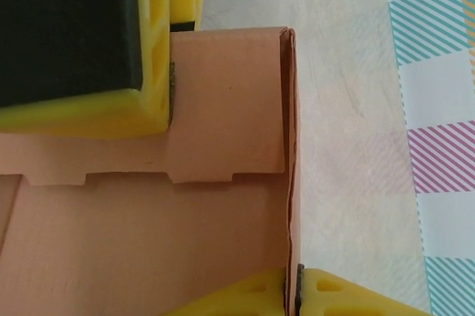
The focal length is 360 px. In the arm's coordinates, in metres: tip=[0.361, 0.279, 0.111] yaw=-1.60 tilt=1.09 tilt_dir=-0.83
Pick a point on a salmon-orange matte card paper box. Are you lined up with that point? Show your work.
Salmon-orange matte card paper box: at (118, 231)
Where the gripper would land if lowered vertically: (199, 276)
Offset right in the picture ≈ -0.016 m
Offset up in the picture ≈ 0.014 m
Picture right, in the arm's axes = (cos(yaw), sin(yaw)) = (cos(-1.60), sin(-1.60)) = (-0.029, -1.000)
Picture up, in the arm's axes = (-sin(yaw), cos(yaw)) = (1.000, -0.029)
Move = offset right * picture right + offset up * picture up = -0.016 * (-0.029, -1.000) + 0.014 * (1.000, -0.029) = (0.014, 0.016) m
Target = tip + move = (0.361, 0.279) + (0.014, 0.016) = (0.375, 0.295) m
Length of the move = sqrt(0.014^2 + 0.016^2) = 0.021 m
Lined up (within 0.02 m)? 0.021 >= 0.02, so no
